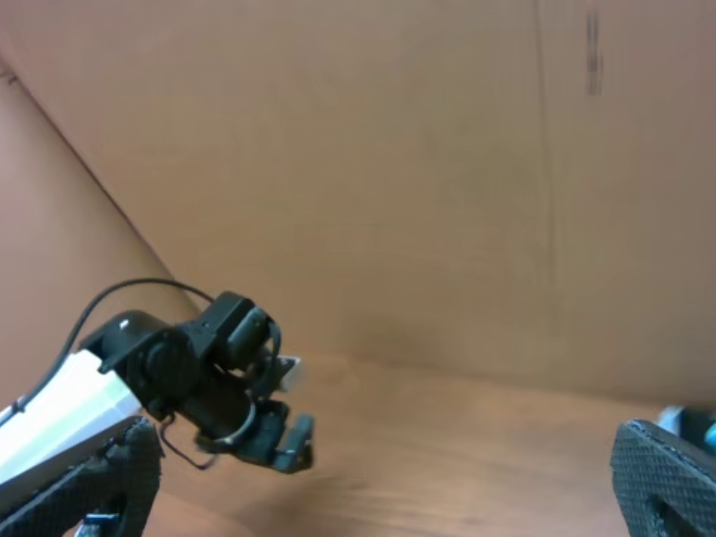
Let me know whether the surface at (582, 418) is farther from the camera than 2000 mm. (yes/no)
no
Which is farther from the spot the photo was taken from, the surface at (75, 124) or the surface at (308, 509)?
the surface at (75, 124)
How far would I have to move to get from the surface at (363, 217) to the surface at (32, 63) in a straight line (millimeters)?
626 mm
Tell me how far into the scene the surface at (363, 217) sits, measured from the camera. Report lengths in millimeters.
729 mm
